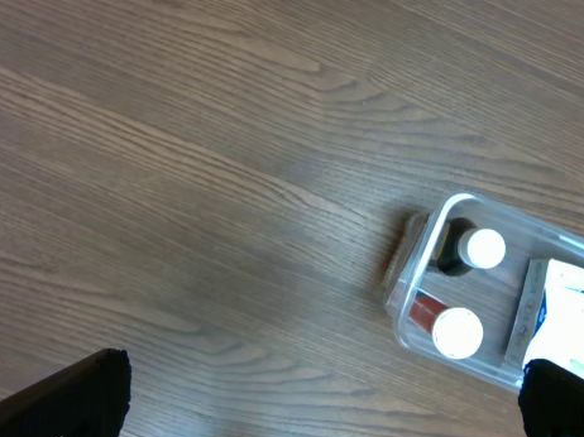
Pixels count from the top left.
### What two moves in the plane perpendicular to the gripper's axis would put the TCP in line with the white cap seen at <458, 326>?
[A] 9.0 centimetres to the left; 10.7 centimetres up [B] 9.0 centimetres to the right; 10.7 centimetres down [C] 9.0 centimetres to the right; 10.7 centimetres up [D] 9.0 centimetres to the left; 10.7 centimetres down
B

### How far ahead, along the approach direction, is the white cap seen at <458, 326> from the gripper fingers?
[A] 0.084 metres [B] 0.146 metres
B

